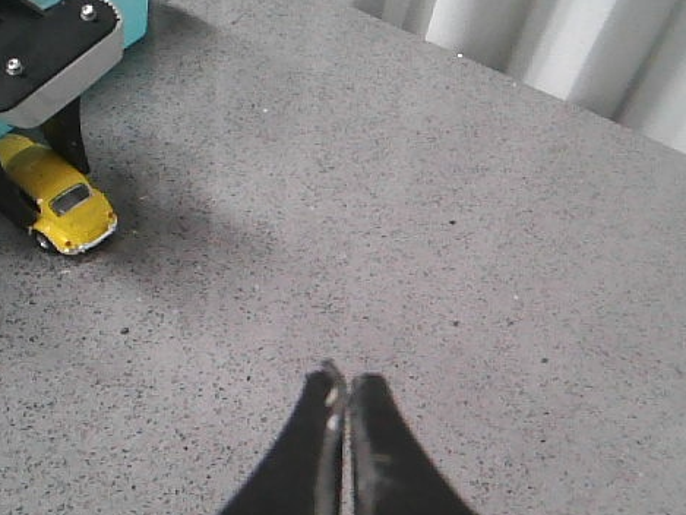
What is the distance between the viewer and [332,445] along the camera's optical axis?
0.293 ft

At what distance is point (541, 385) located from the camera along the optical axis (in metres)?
0.44

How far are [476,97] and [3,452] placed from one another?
1.483 ft

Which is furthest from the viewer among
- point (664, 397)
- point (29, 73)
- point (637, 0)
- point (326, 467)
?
point (637, 0)

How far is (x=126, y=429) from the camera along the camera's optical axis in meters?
0.38

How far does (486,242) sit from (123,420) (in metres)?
0.27

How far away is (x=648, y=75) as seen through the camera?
634mm

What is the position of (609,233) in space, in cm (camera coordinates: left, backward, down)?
(-20.0, -53.6, -1.8)

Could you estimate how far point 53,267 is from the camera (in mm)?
439

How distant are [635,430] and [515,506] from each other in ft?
0.32

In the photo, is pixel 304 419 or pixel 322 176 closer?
pixel 304 419

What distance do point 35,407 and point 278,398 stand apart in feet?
0.41

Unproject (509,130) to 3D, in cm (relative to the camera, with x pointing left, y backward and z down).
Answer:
(-14.1, -59.9, -10.7)

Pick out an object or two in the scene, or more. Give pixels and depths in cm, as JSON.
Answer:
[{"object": "beetle", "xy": [70, 211], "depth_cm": 42.9}]

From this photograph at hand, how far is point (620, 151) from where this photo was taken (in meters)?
0.60

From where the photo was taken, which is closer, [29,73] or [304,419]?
[304,419]

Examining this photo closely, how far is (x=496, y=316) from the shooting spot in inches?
18.47

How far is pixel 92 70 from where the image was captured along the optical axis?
32.9 cm
